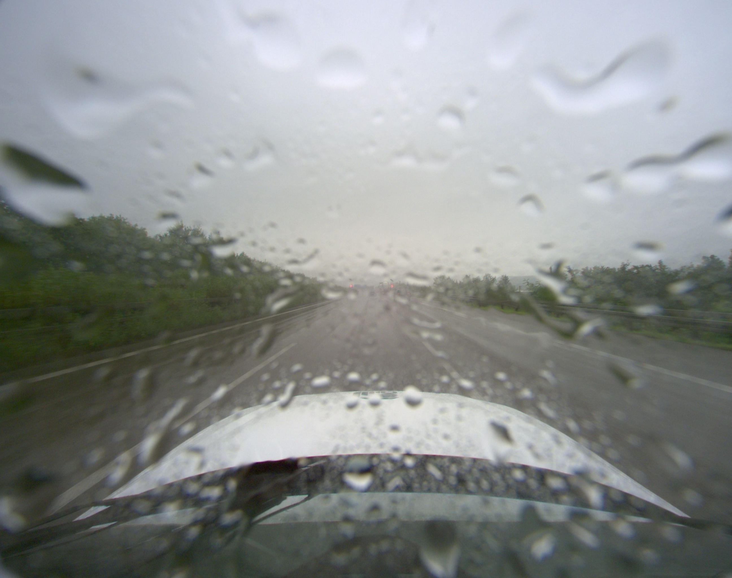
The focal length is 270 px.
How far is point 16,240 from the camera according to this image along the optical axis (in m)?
21.6

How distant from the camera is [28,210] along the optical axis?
2643 cm

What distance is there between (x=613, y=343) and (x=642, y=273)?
1677 cm

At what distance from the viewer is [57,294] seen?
6.40m

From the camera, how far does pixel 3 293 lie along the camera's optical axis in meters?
5.70

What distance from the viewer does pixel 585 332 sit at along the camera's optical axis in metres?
9.28

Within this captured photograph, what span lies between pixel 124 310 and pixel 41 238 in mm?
27198

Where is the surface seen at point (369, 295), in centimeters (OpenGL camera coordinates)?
(-24, -157, -5071)

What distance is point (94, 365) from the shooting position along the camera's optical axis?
18.9ft

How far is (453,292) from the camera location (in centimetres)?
4469

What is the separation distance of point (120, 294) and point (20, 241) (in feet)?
82.4

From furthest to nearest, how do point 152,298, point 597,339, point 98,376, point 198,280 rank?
point 198,280
point 152,298
point 597,339
point 98,376

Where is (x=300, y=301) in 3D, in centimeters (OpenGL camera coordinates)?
(-658, -134, -2556)

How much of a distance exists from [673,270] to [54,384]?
28617mm

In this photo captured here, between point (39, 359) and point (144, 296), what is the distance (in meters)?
3.54

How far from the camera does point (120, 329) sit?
299 inches

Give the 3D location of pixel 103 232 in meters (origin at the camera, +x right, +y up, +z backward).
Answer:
(-29.95, 6.10, -30.64)

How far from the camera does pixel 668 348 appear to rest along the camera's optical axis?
687 centimetres

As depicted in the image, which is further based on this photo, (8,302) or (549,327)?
(549,327)

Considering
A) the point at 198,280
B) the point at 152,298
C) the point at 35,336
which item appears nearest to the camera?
the point at 35,336

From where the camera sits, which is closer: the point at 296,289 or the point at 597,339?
the point at 597,339

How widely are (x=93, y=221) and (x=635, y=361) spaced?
171ft

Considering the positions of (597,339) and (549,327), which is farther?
(549,327)
